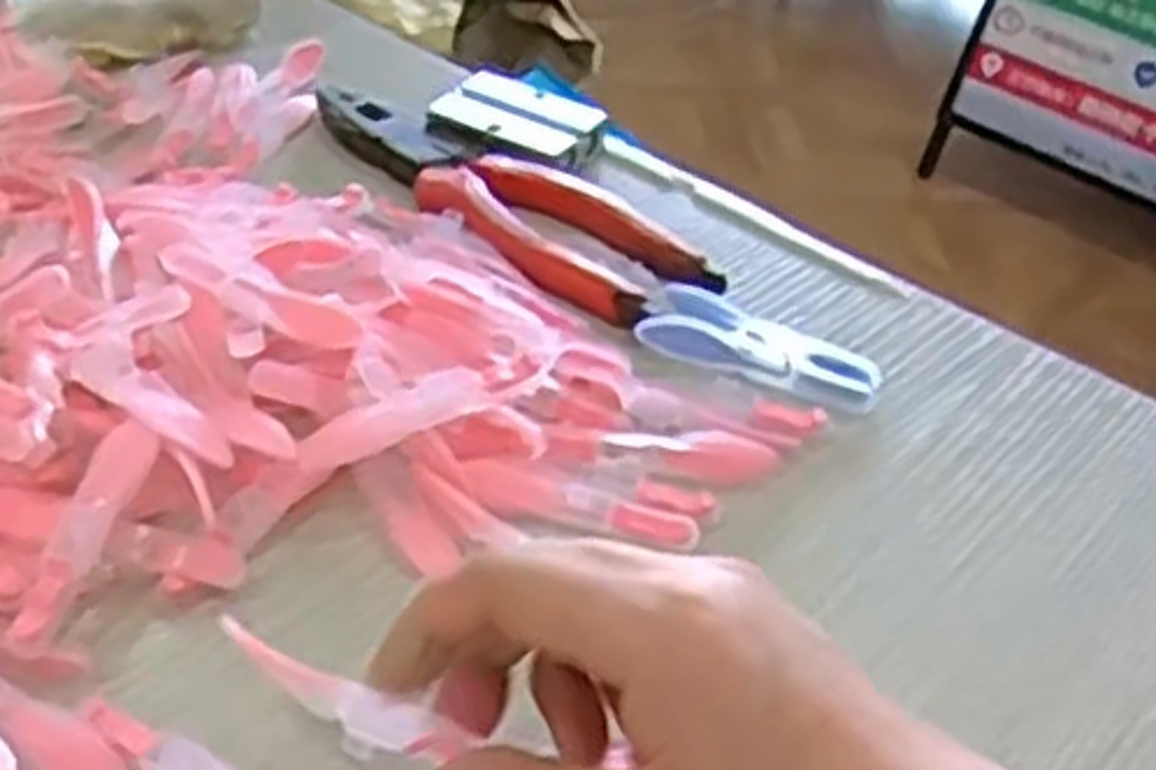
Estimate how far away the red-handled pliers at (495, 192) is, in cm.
55.2
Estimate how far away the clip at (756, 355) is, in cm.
48.7
